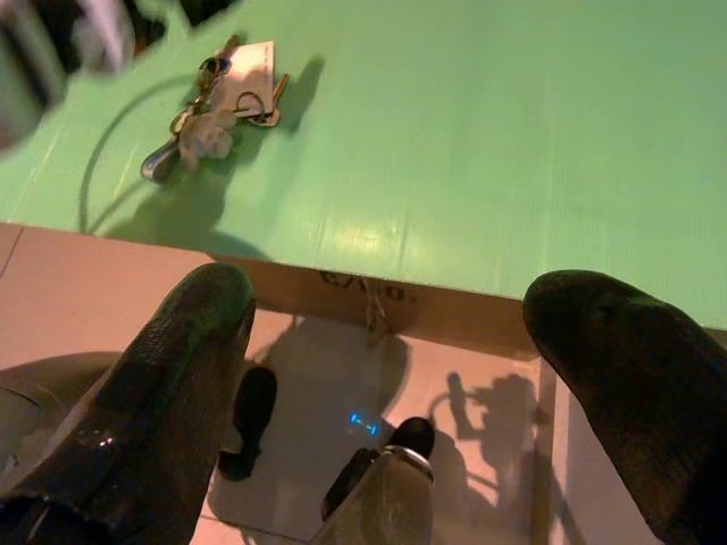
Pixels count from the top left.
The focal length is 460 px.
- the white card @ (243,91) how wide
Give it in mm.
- 43mm.
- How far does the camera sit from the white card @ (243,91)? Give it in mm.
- 361mm.
